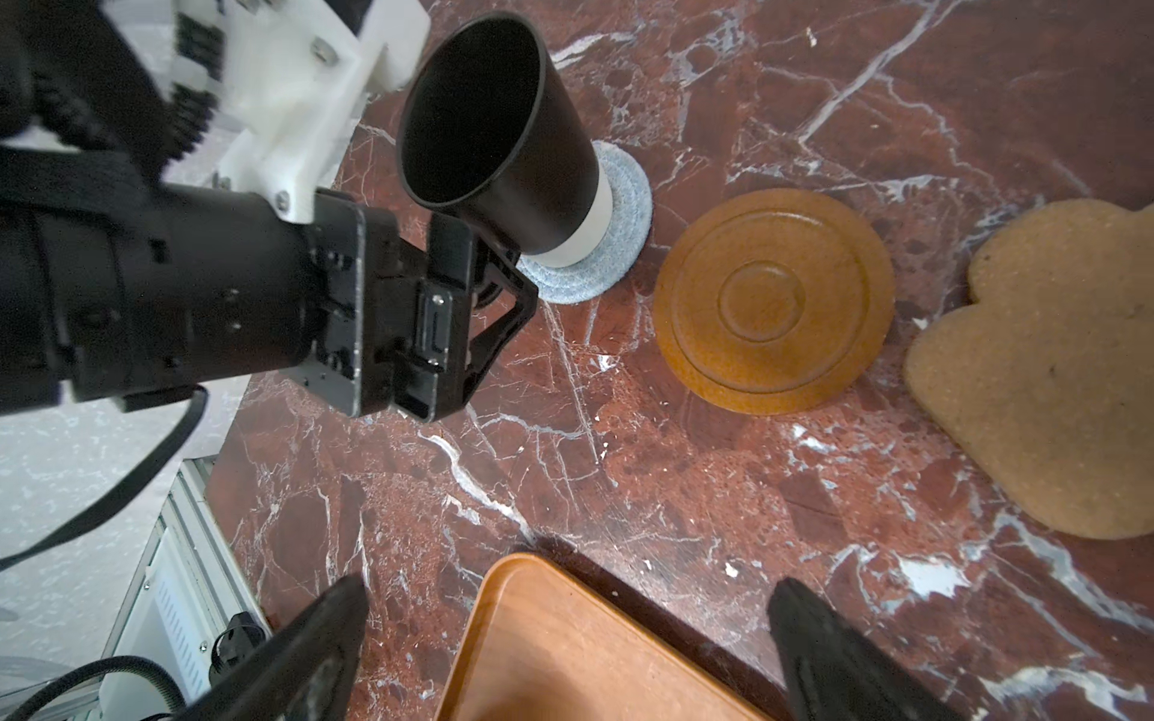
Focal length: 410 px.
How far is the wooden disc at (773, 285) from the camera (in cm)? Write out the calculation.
Real span: about 10.8 cm
Endpoints: (773, 190), (773, 414)
Span in the image = 414 - 190 = 224 px
Depth = focal length * real span / span in the image = 410 * 10.8 / 224 = 19.8 cm
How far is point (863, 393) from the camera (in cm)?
18.9
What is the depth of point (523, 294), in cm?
19.6
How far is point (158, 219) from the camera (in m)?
0.10
